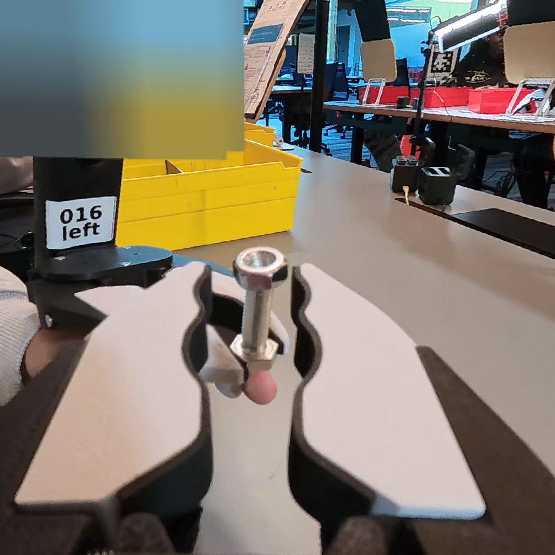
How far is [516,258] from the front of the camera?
554 millimetres

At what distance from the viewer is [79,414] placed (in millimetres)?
75

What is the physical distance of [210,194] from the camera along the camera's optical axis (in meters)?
0.553

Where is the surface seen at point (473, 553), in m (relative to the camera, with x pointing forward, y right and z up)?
(0.059, 0.026, -0.037)

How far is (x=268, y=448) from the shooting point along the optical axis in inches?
10.66

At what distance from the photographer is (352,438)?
0.075m

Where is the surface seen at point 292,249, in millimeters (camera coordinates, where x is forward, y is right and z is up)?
(583, 17, 36)

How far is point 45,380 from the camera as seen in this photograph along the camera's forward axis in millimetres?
82

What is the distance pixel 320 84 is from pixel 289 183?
4.231 ft

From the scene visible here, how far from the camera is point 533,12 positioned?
1.819 metres

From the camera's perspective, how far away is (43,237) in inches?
9.39

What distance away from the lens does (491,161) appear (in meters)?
3.125

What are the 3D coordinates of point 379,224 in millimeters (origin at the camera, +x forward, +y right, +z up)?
(674, 151, 80)
